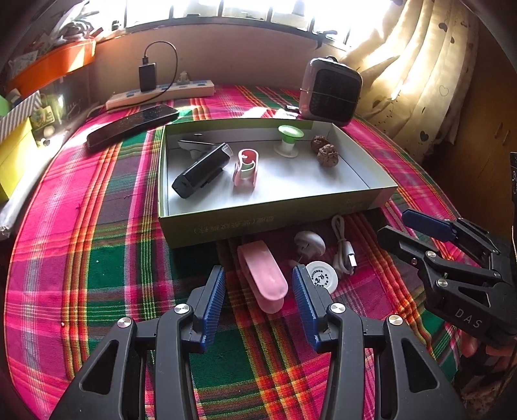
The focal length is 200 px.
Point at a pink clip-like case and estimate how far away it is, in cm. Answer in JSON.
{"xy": [263, 278], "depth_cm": 11.5}
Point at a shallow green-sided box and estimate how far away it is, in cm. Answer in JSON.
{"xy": [275, 222], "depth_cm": 15.4}
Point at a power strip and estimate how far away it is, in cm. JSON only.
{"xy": [186, 90], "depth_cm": 34.9}
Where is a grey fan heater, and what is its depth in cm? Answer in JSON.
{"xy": [330, 90], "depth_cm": 29.4}
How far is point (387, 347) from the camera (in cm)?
5.0
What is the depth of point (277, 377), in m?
0.096
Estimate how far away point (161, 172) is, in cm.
14.7
